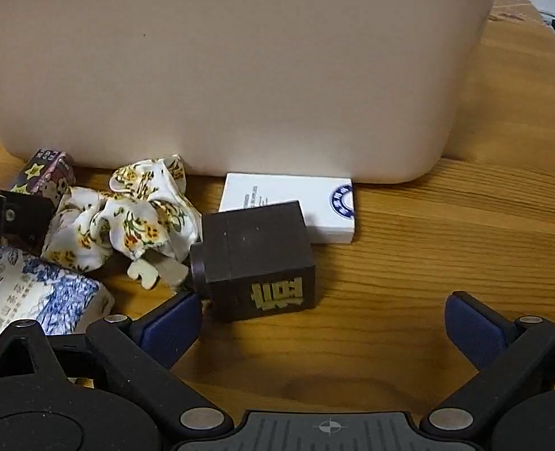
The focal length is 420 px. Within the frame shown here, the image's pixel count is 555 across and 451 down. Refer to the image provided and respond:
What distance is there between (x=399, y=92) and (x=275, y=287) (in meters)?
0.09

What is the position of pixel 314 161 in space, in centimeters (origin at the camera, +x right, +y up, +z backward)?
(1.7, 2.9, -19.1)

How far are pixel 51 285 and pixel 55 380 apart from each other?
0.10 metres

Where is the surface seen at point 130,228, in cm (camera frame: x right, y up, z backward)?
(-5.9, -0.2, -16.2)

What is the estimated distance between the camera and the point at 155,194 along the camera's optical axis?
173 mm

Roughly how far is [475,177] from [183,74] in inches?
6.35

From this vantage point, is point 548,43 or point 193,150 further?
point 548,43

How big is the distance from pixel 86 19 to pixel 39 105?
6.8 cm

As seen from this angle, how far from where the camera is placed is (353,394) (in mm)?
145

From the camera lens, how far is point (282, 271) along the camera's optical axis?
14.6 cm

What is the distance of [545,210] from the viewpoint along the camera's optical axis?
0.20m

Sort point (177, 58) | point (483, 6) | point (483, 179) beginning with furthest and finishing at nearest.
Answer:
point (483, 179), point (177, 58), point (483, 6)

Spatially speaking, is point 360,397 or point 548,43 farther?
point 548,43

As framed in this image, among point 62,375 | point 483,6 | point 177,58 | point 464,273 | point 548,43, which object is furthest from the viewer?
point 548,43

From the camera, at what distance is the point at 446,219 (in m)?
0.20

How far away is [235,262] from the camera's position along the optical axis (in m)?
0.15

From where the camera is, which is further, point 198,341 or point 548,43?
point 548,43

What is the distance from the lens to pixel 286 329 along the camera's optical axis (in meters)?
0.16

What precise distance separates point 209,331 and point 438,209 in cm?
12.5

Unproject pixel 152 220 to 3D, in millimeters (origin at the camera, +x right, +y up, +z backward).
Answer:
(-50, 1, -164)

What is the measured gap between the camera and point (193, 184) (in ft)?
0.71

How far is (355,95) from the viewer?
0.16m

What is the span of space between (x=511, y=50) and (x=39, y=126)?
38.2cm
